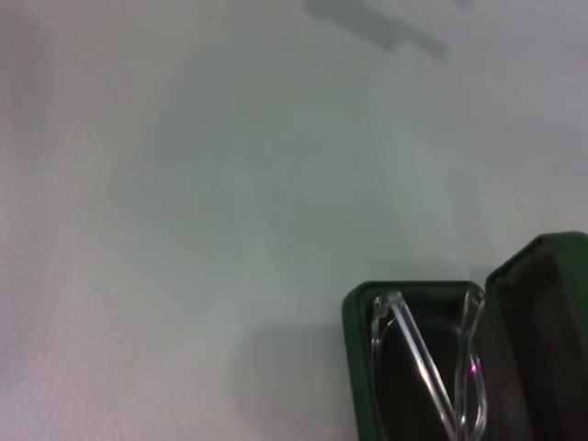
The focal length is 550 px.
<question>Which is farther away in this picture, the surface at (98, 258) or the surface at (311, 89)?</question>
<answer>The surface at (311, 89).</answer>
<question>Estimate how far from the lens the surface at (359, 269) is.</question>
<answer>25.0cm.</answer>
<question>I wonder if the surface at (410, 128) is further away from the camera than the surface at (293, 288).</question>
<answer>Yes.</answer>
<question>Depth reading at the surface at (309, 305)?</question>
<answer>23.5cm.</answer>
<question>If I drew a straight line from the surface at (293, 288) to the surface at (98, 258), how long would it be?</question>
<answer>7.9cm.</answer>
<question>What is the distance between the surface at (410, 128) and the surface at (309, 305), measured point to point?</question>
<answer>11.7cm.</answer>
